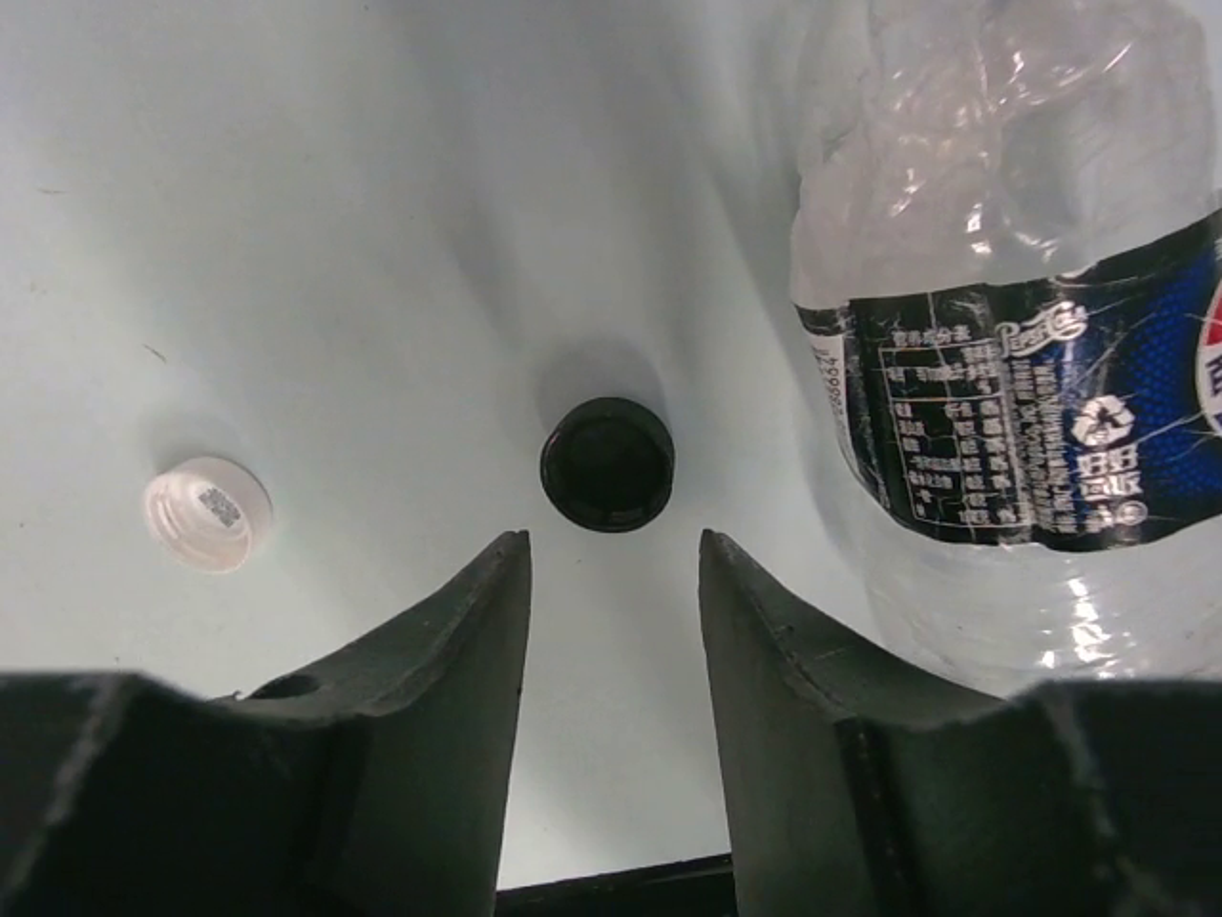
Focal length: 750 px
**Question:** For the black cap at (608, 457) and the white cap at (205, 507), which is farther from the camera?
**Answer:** The white cap.

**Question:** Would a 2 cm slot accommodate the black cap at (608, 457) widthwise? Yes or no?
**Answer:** No.

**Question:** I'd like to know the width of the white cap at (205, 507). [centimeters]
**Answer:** 2.9 cm.

